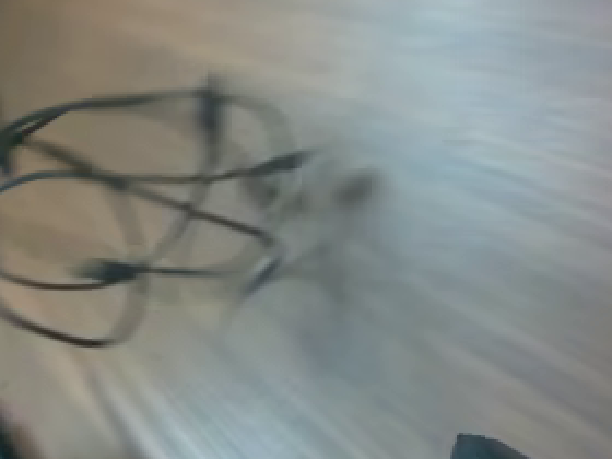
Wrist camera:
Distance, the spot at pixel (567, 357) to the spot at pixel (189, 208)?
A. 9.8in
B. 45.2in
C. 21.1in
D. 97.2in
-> A.
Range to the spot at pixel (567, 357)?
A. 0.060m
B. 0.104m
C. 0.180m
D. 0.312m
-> D.
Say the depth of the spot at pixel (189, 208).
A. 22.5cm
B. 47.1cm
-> B.
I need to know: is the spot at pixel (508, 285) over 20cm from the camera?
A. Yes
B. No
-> A.
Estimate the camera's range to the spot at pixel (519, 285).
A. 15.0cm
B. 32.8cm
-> B.
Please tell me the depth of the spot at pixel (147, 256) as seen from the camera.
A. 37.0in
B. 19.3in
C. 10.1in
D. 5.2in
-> B.
